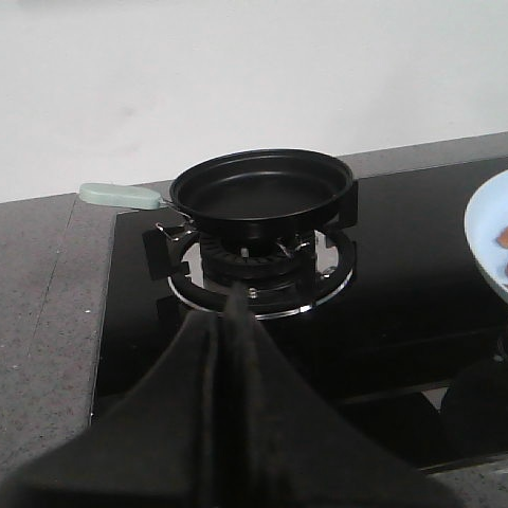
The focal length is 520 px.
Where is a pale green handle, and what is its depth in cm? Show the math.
Pixel: (115, 196)
Edges: (78, 192), (161, 200)
Size in the image = √((161 - 78)² + (200 - 192)²) = 83 px
Real size ≈ 6.6 cm
Depth = focal length × real size / size in the image = 520 × 6.6 / 83 = 41.3 cm
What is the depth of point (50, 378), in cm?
39.9
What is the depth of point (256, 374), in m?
0.088
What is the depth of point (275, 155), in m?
0.537
